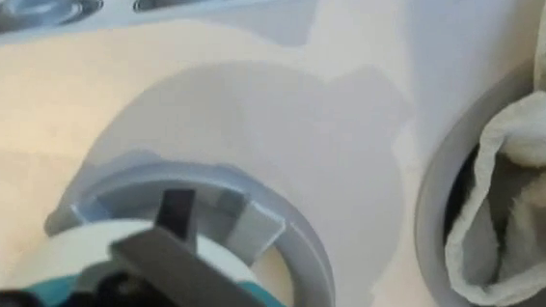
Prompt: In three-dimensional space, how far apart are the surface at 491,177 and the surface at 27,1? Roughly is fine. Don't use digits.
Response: twenty-one centimetres

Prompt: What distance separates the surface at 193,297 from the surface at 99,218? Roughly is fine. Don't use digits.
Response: eighteen centimetres

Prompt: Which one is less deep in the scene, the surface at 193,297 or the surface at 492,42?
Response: the surface at 193,297

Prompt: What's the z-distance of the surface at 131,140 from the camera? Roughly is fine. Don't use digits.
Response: twenty-eight centimetres

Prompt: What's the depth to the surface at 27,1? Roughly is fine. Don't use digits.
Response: thirty centimetres

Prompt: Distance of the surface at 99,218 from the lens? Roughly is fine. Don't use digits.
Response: twenty-eight centimetres

